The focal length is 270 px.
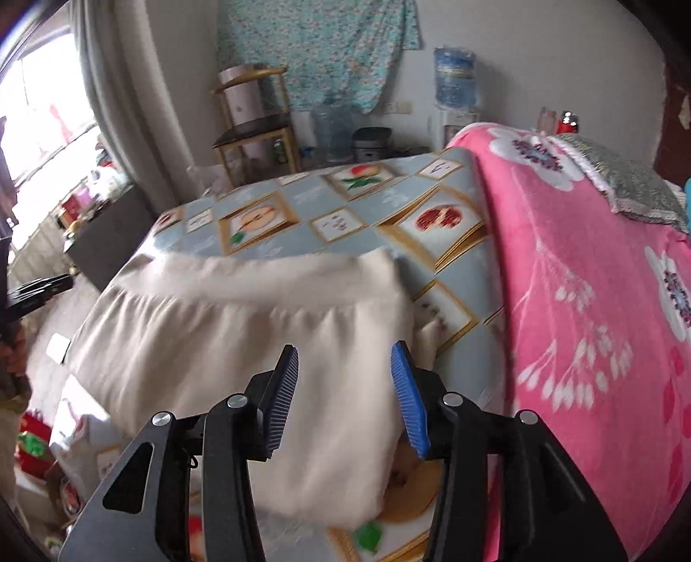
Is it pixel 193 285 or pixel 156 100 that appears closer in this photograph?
pixel 193 285

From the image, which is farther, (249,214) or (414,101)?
(414,101)

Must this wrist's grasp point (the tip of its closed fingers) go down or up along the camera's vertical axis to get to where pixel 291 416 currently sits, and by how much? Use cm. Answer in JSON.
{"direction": "down", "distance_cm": 6.8}

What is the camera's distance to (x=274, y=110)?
1538 mm

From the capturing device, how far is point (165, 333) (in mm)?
236

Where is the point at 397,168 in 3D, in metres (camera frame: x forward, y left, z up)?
(0.470, -0.106, 0.227)

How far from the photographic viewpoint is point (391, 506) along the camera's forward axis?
0.476ft

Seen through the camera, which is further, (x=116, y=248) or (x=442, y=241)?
(x=116, y=248)

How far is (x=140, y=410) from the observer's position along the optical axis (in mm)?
180

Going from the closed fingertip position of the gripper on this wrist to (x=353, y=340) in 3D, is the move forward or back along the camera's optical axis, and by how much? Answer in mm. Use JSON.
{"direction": "forward", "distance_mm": 103}

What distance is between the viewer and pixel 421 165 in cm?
44.5

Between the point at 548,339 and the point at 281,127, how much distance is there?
128.7 cm

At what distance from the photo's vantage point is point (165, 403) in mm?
193

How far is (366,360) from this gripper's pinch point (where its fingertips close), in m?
0.088

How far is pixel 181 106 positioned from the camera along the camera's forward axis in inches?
43.79

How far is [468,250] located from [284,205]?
12.25 inches

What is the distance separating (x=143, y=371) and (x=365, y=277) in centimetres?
25.4

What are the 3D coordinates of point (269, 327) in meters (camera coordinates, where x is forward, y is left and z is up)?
(0.245, 0.069, -0.038)

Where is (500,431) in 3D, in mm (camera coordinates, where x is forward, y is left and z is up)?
(62, -49, -44)

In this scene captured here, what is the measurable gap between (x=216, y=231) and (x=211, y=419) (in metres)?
0.428

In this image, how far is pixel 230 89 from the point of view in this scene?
121.1 centimetres

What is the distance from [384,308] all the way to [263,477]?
17.9 cm

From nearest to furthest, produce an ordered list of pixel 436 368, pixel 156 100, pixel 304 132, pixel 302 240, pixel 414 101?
pixel 436 368 < pixel 302 240 < pixel 156 100 < pixel 414 101 < pixel 304 132

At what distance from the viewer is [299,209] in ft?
1.391

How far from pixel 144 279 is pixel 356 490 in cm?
39.4

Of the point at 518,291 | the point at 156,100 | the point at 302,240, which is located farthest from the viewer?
the point at 156,100

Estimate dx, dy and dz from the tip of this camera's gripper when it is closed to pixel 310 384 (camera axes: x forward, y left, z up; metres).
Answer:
(0.080, 0.027, -0.044)
